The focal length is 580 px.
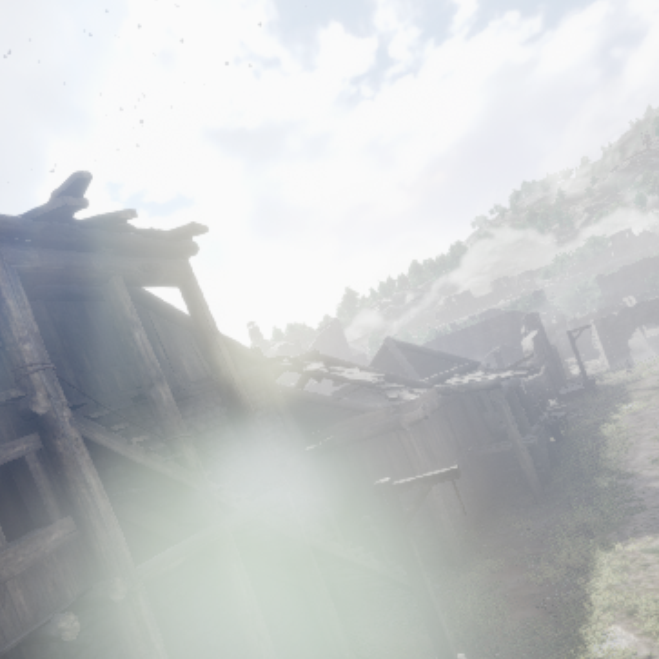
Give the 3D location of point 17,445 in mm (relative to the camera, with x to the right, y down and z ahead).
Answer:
(-4123, 1536, 7127)

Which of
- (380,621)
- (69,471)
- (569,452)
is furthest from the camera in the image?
(569,452)

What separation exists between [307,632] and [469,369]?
1630 cm

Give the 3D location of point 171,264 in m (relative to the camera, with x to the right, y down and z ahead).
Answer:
(-3.18, -1.23, 11.56)

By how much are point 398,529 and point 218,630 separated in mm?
4658

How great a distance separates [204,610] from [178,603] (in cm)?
77

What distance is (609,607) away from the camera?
510 inches

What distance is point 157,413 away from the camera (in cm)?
975

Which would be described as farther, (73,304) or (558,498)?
(558,498)

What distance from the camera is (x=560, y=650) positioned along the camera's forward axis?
1182 centimetres

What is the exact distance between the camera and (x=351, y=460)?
19823 mm

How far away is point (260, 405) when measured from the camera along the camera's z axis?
1644cm

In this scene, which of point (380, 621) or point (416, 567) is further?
point (380, 621)

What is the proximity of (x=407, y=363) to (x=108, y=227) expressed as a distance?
76.6 feet

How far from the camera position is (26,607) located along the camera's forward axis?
628cm

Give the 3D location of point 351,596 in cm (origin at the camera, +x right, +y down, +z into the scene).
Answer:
(62, 786, 1623)

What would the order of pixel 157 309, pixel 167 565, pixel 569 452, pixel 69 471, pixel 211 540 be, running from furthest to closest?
pixel 569 452, pixel 157 309, pixel 211 540, pixel 167 565, pixel 69 471

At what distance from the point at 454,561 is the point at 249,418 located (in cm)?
1009

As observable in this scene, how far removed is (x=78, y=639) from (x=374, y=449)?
1228 centimetres

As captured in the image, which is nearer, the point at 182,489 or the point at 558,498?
the point at 182,489

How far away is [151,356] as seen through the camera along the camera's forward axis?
990 centimetres

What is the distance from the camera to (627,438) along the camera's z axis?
26.7 m

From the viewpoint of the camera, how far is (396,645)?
14.0 metres
